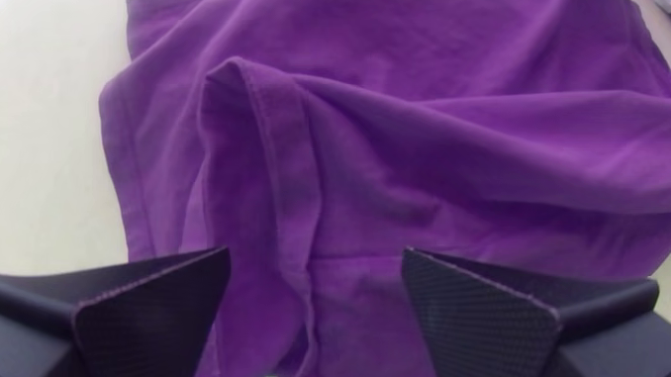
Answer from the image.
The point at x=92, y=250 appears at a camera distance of 14.3 centimeters.
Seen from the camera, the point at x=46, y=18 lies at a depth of 16.0 centimeters.
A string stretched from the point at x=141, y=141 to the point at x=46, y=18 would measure 16.0 centimeters.
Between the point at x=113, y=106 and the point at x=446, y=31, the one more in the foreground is the point at x=113, y=106.
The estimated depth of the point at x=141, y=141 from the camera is 14.1 centimeters.
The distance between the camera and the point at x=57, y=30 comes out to 16.0 centimeters.
